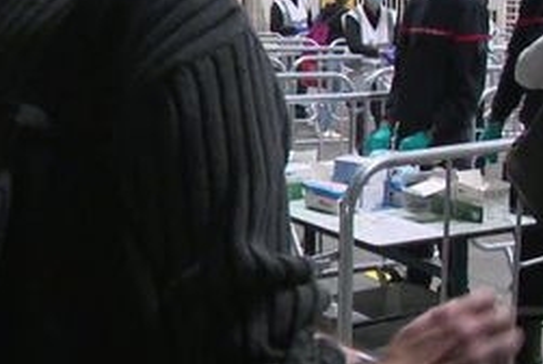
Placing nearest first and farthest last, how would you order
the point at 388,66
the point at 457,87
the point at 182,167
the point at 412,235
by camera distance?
1. the point at 182,167
2. the point at 412,235
3. the point at 457,87
4. the point at 388,66

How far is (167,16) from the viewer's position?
87 cm

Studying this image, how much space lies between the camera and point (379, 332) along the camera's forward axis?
15.9 feet

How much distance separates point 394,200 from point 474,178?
34cm

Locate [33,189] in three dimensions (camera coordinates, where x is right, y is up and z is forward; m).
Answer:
(-0.21, -0.01, 0.88)

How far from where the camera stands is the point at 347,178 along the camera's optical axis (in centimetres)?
419

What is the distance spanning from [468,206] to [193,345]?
3206 mm

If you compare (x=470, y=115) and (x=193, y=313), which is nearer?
(x=193, y=313)

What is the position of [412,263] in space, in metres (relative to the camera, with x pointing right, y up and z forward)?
(0.56, -0.32, 4.06)

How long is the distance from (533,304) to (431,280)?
117cm

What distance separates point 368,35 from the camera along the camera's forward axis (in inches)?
429

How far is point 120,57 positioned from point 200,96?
77 millimetres

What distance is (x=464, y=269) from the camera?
458 cm

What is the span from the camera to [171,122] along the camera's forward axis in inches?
33.2

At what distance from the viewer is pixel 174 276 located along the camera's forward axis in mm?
858

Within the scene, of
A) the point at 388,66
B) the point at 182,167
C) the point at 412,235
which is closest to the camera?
the point at 182,167

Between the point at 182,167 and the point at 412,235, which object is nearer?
the point at 182,167

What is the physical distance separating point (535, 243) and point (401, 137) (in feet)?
4.12

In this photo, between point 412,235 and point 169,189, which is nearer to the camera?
point 169,189

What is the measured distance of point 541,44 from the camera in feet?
9.89

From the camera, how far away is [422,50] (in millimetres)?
5116

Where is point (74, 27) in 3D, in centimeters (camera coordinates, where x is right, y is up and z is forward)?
(-17, 14, 89)

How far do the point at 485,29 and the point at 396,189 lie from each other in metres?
1.26
